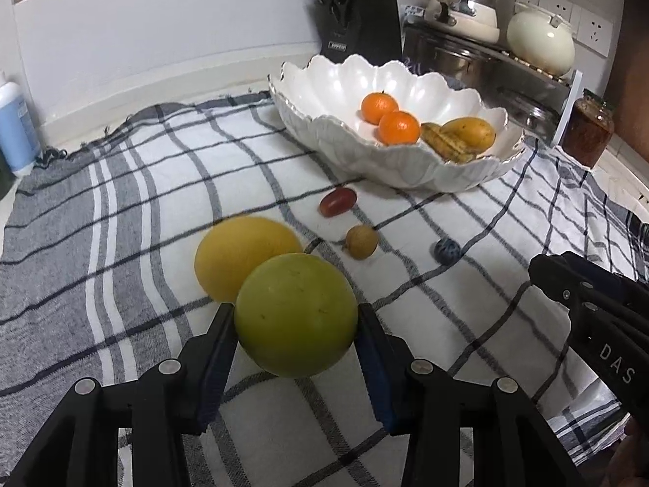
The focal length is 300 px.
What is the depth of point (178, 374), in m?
0.070
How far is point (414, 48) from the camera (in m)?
0.529
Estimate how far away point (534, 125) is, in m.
0.462
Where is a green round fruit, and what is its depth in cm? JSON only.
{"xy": [297, 308], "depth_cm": 9.4}
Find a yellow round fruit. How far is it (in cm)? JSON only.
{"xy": [237, 244], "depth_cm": 15.0}
